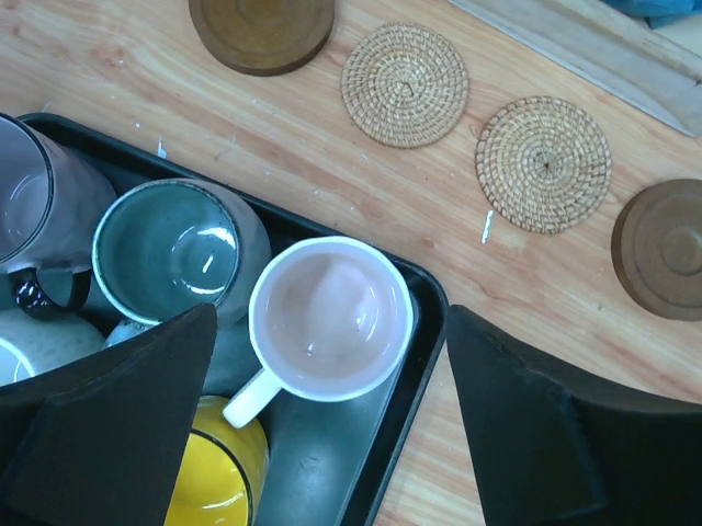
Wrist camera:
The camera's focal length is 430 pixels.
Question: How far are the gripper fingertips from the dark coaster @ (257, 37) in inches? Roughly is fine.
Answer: 10

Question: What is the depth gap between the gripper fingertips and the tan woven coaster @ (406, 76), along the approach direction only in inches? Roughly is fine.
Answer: 9

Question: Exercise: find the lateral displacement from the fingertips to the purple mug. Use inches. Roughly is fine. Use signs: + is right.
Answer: -6

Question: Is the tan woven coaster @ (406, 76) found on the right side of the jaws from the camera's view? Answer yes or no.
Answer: yes

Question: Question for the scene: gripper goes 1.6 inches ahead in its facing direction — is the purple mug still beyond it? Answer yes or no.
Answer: yes

